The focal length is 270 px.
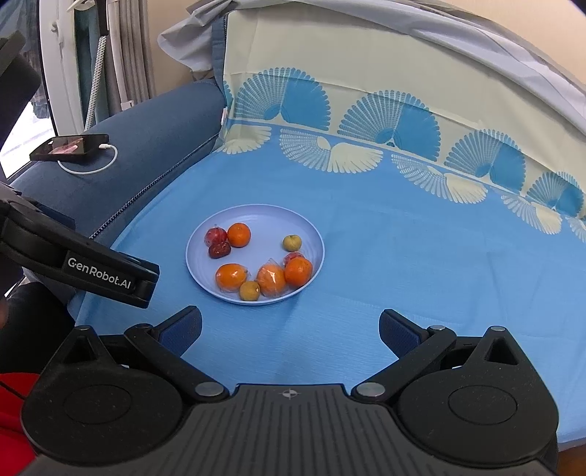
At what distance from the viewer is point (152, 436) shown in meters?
0.04

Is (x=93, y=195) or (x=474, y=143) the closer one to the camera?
(x=93, y=195)

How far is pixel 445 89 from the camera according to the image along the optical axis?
535 millimetres

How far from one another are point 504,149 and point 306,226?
0.62 m

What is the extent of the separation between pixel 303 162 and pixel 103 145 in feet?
1.44

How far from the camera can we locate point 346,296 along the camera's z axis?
14.17 inches

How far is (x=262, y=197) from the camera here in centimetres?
52.4

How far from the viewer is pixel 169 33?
0.56 metres

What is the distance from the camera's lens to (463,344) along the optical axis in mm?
77

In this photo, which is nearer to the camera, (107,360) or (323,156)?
(107,360)

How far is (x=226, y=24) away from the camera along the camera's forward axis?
57.5 cm

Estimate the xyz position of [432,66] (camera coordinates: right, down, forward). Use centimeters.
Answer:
(35.4, -45.0, 51.5)

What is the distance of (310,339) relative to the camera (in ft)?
1.02

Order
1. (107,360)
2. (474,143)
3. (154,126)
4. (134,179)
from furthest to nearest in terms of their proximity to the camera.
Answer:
(474,143) → (154,126) → (134,179) → (107,360)

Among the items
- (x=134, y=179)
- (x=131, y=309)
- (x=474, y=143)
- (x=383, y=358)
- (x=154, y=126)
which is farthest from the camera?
(x=474, y=143)

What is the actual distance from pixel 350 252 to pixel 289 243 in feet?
0.32

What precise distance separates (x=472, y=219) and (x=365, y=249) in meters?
0.29

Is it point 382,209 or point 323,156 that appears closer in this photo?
point 382,209

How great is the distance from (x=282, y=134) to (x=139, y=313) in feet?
1.89

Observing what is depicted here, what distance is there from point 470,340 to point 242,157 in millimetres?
649

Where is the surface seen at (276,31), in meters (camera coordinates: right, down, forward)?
(-0.040, -0.568, 0.564)

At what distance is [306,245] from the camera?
0.41 metres

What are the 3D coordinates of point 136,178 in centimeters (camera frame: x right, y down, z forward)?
(-28.3, -12.1, 43.1)
